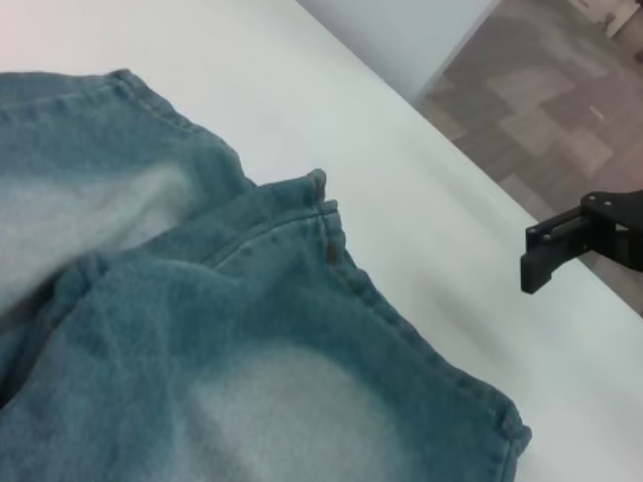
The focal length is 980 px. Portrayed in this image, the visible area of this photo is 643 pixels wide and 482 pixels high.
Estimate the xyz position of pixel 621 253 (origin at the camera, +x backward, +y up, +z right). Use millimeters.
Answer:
(-507, -6, 157)

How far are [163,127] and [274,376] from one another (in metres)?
0.175

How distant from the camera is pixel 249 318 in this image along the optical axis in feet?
1.432

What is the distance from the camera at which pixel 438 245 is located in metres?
0.676

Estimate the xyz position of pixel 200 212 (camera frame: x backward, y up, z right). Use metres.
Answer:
(-0.486, 0.014, -0.060)

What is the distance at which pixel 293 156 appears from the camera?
641mm

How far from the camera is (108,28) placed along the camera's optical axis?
0.619m

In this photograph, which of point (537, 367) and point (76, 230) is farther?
point (537, 367)

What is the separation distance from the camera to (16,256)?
0.368m

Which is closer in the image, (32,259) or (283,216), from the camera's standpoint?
(32,259)

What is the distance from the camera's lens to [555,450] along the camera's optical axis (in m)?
0.553

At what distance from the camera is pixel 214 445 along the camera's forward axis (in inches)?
14.56

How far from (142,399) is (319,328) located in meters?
0.164

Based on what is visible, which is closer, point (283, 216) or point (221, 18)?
point (283, 216)

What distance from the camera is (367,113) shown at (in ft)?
2.625

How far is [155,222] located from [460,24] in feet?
1.781

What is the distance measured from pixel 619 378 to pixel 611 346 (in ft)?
0.145

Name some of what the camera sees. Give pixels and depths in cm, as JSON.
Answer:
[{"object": "hem", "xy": [513, 429], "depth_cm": 50.7}]
